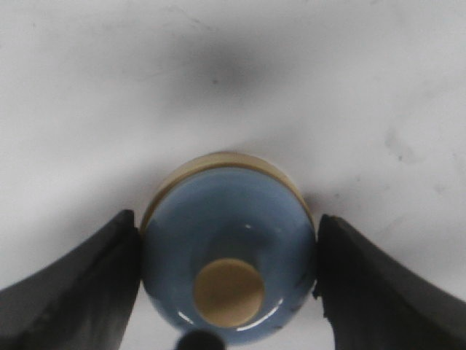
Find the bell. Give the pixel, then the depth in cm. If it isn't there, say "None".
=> (x=229, y=251), 9.8 cm
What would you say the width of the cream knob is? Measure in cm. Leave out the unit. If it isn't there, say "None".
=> 1.8
